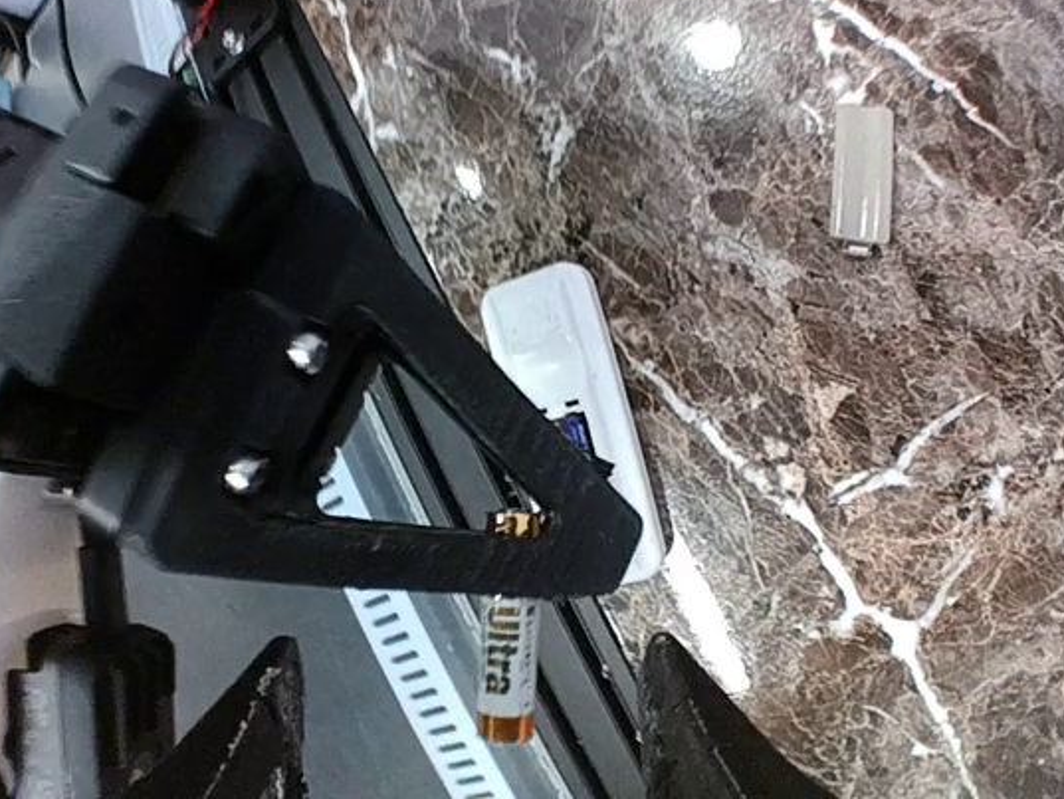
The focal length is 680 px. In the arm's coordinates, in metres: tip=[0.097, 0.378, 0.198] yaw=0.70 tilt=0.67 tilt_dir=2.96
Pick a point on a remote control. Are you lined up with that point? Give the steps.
Remote control: at (571, 393)
Where the gripper would land if lowered straight down: (513, 634)
Offset right in the picture ≈ -0.041 m (as if seen from straight overhead; perspective puts the point's pixel right of the landing spot)
Offset up in the picture ≈ 0.034 m
Picture right, in the arm's axes = (cos(yaw), sin(yaw)) = (cos(0.70), sin(0.70)) = (0.765, 0.644)
Picture up, in the arm's axes = (-sin(yaw), cos(yaw)) = (-0.644, 0.765)
Move = offset right * picture right + offset up * picture up = -0.041 * (0.765, 0.644) + 0.034 * (-0.644, 0.765) = (-0.053, 0.000) m
New position = tip + move = (0.097, 0.378) + (-0.053, 0.000) = (0.044, 0.378) m
Distance to move = sqrt((-0.053)^2 + 0.000^2) = 0.053 m
Lined up (within 0.02 m)? 0.053 >= 0.02, so no
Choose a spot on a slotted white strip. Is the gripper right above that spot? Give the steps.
Slotted white strip: at (419, 690)
Where the gripper would land if lowered straight down: (513, 634)
Offset right in the picture ≈ -0.127 m
Offset up in the picture ≈ -0.122 m
Picture right, in the arm's axes = (cos(yaw), sin(yaw)) = (cos(0.70), sin(0.70)) = (0.765, 0.644)
Picture up, in the arm's axes = (-sin(yaw), cos(yaw)) = (-0.644, 0.765)
Move = offset right * picture right + offset up * picture up = -0.127 * (0.765, 0.644) + (-0.122) * (-0.644, 0.765) = (-0.019, -0.175) m
New position = tip + move = (0.097, 0.378) + (-0.019, -0.175) = (0.078, 0.203) m
Distance to move = sqrt((-0.019)^2 + (-0.175)^2) = 0.176 m
Lined up (within 0.02 m)? 0.176 >= 0.02, so no
